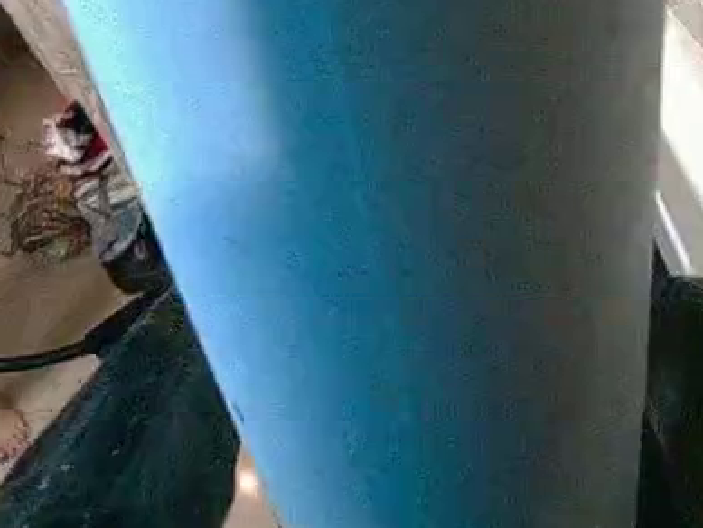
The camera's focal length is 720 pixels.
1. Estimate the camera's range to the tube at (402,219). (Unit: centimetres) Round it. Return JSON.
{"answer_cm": 5}
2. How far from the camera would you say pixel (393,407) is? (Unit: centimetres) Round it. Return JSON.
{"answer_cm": 6}
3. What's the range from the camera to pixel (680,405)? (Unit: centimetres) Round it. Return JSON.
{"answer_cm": 8}
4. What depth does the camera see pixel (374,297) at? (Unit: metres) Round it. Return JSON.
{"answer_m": 0.05}
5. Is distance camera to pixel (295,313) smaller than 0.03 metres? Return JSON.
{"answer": false}
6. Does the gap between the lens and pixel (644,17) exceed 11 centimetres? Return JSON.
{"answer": false}
